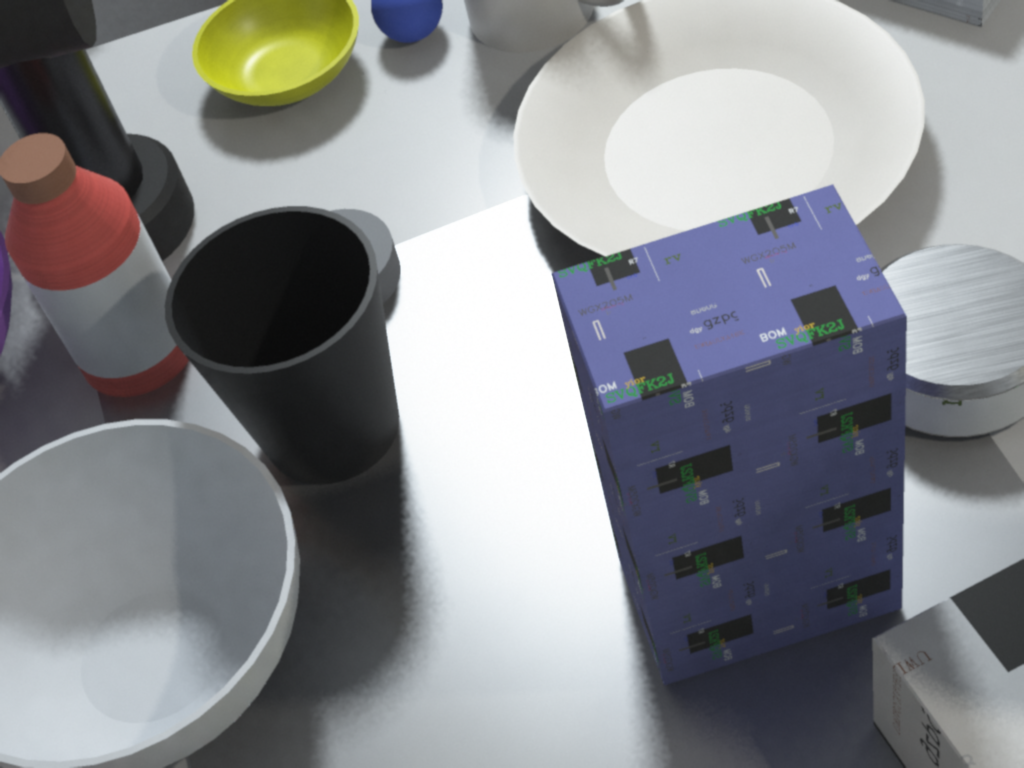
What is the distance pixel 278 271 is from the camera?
2.446 ft

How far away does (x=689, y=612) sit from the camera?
62.7 centimetres

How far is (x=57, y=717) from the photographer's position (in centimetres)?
69.6

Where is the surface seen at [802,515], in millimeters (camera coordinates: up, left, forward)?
(-47, -103, 596)

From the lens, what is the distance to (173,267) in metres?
0.860

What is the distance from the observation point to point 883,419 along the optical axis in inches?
22.21

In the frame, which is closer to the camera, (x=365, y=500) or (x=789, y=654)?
(x=789, y=654)

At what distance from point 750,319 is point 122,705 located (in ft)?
1.079

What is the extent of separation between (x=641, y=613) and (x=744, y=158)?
26.9 centimetres

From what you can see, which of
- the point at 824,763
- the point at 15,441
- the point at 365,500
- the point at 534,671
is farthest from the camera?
the point at 15,441

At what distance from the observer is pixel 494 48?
3.016 feet

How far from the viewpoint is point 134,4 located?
8.295 feet

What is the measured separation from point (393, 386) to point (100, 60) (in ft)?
1.144

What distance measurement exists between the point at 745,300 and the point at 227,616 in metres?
0.293

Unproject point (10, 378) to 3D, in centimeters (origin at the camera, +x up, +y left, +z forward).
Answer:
(0.3, 24.9, 83.2)

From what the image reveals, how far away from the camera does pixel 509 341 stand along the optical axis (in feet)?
2.585

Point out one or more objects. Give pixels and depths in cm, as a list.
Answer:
- cup (283, 314): 76.1 cm
- bottle (90, 267): 74.0 cm

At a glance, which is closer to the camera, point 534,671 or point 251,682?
point 251,682
